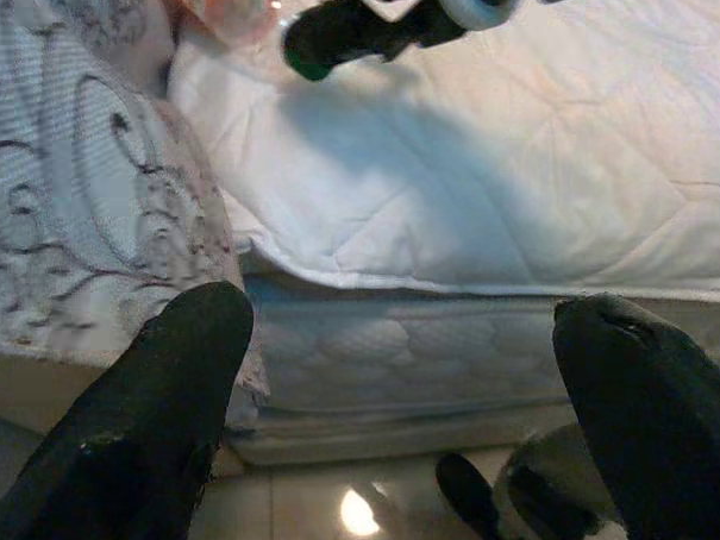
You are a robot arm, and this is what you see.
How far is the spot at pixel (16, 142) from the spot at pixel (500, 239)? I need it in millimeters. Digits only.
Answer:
264
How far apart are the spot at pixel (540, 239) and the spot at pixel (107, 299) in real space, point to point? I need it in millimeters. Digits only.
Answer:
263
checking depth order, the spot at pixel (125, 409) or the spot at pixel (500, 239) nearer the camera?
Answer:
spot at pixel (125, 409)
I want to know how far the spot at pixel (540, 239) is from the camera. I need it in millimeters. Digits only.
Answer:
321
